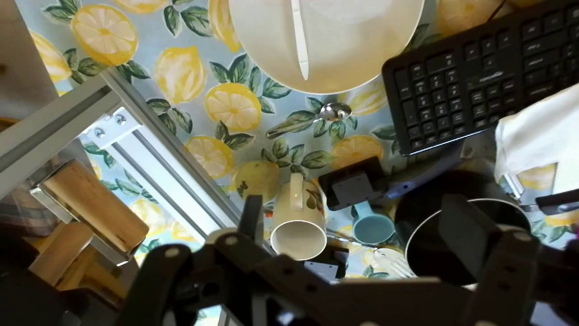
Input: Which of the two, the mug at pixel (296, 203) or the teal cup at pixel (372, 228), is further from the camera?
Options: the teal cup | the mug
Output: the teal cup
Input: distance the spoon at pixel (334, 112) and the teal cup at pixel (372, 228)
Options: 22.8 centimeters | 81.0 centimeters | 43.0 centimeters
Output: 22.8 centimeters
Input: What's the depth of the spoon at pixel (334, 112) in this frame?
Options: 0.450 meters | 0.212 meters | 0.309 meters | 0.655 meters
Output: 0.450 meters
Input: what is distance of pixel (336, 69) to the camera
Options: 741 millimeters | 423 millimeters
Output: 423 millimeters
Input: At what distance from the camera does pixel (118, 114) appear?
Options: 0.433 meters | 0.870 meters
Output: 0.433 meters
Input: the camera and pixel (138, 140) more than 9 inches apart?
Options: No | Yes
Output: Yes
